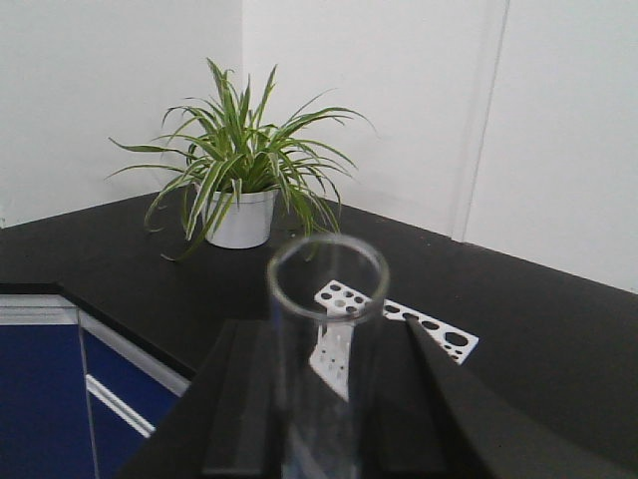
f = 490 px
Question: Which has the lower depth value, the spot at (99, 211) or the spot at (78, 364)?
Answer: The spot at (78, 364).

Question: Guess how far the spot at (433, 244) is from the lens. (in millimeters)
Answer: Approximately 1150 millimetres.

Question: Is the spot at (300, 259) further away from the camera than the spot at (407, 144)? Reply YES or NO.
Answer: NO.

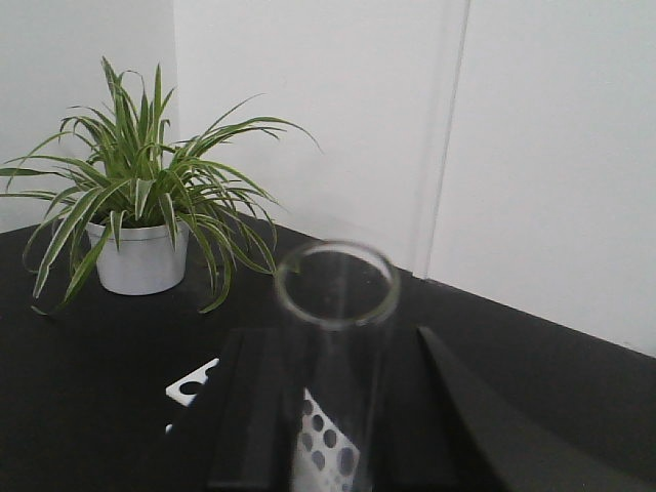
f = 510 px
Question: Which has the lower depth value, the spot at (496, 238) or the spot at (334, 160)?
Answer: The spot at (496, 238).

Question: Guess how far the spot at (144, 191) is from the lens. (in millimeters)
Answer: Approximately 676 millimetres.

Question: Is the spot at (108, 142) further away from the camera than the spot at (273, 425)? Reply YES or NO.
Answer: YES.

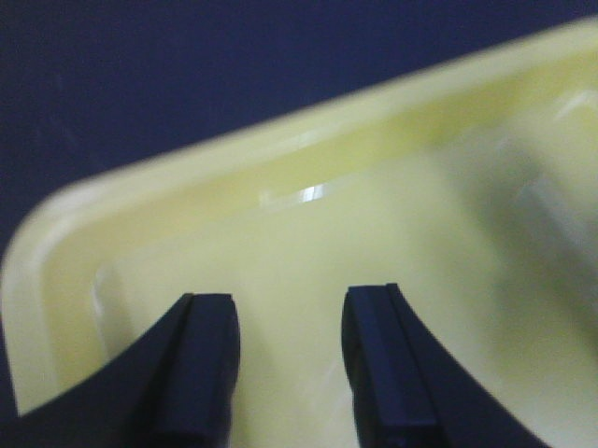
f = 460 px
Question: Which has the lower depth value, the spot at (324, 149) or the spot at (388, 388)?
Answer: The spot at (388, 388).

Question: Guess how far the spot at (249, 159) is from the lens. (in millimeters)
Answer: Approximately 199 millimetres.

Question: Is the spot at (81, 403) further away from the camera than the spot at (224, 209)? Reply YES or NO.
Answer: NO.

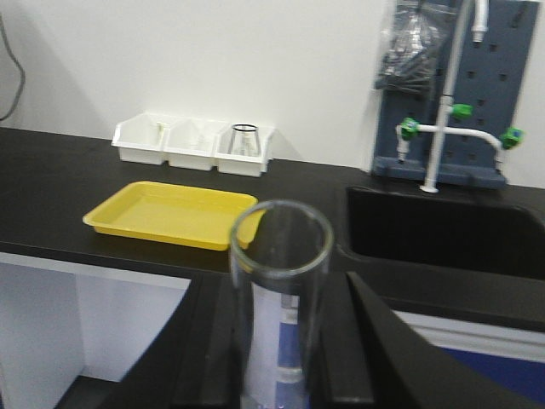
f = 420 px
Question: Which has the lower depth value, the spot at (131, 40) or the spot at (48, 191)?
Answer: The spot at (48, 191).

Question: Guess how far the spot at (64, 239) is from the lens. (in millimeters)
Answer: Approximately 848 millimetres.

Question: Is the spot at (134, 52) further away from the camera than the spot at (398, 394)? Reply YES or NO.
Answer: YES.

